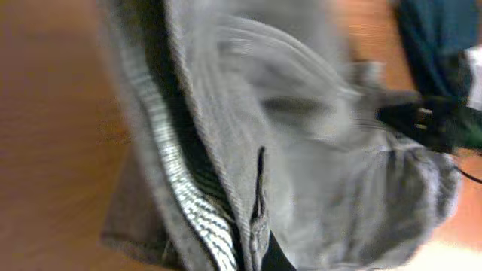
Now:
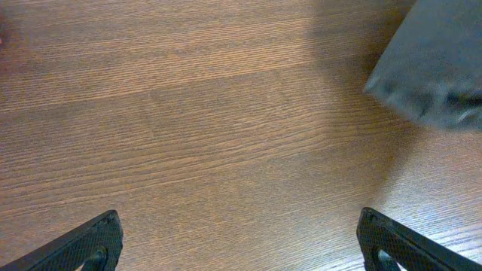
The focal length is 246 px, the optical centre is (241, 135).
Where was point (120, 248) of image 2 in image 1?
on the gripper
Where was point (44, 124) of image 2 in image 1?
out of view
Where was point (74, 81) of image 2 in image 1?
out of view
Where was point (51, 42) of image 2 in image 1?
out of view
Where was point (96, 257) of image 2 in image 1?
on the gripper
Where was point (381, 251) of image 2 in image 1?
on the gripper
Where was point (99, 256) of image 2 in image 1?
on the gripper
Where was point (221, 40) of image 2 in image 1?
out of view
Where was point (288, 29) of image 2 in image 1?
out of view
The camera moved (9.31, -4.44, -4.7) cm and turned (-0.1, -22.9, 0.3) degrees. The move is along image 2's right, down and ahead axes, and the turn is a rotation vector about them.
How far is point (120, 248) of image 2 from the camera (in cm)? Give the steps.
Same point in image 1: it moves with the camera, so can't triangulate
Estimated depth ≈ 9.5 cm
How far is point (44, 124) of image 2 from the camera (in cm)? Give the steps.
Same point in image 1: out of view, so can't triangulate
Estimated depth ≈ 24.8 cm
